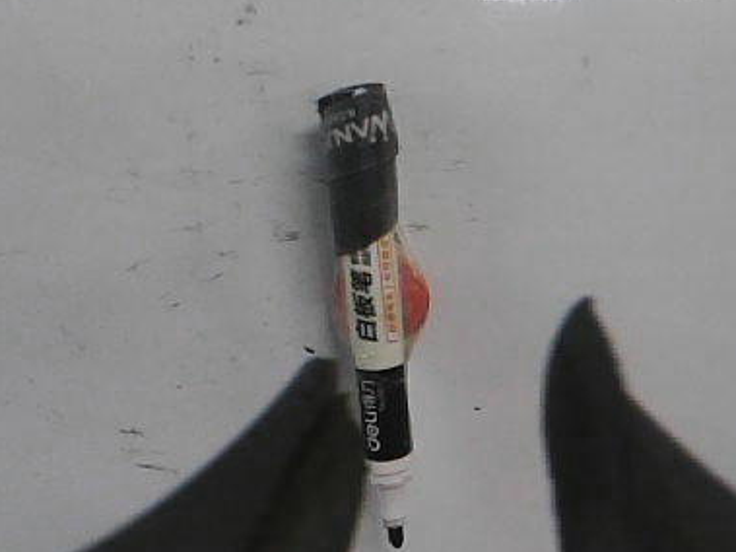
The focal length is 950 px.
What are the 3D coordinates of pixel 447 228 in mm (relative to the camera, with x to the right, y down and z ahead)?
(25, -15, 295)

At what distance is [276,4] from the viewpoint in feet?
0.925

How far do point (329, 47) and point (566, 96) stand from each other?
0.073 m

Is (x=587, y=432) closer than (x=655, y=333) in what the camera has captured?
Yes

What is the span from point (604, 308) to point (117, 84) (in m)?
0.163

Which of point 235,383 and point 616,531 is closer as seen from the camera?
point 616,531

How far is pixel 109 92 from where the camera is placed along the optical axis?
11.43 inches

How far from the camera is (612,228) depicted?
0.956 ft

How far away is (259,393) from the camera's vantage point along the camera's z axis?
1.015 feet

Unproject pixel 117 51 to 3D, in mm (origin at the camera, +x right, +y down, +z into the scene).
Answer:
(-73, -66, 288)

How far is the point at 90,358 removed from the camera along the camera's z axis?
31.0cm

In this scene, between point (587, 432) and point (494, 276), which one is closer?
point (587, 432)

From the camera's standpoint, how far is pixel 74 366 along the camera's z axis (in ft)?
1.018

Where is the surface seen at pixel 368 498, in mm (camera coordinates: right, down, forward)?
(0, 71, 314)

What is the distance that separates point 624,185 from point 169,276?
0.143 metres

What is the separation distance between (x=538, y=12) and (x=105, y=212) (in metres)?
0.144

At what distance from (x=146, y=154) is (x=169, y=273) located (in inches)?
1.45

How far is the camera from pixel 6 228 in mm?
302

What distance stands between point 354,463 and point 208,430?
0.204 meters

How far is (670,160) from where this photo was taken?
0.937ft

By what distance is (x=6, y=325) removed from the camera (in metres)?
0.309
